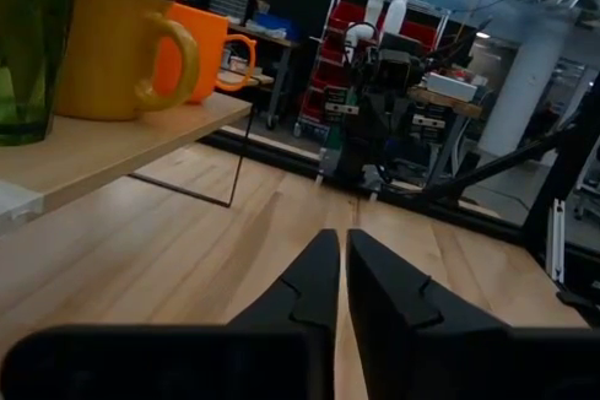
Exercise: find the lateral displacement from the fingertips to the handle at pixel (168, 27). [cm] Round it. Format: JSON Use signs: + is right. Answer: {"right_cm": -11}
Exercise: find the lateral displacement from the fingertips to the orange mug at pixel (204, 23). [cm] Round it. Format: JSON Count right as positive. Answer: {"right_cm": -11}
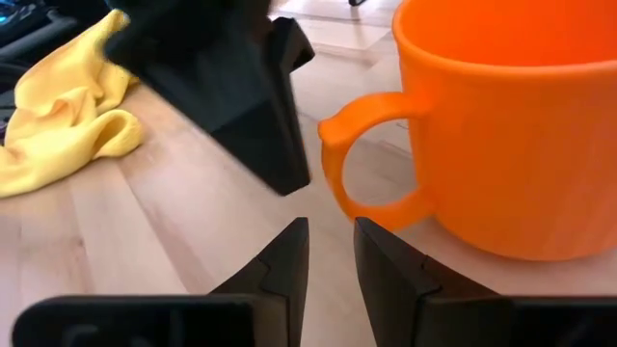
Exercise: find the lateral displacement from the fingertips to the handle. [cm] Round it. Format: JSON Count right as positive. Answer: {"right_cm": 1}
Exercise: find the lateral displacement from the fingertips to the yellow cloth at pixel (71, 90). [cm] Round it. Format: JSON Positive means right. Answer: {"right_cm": -29}
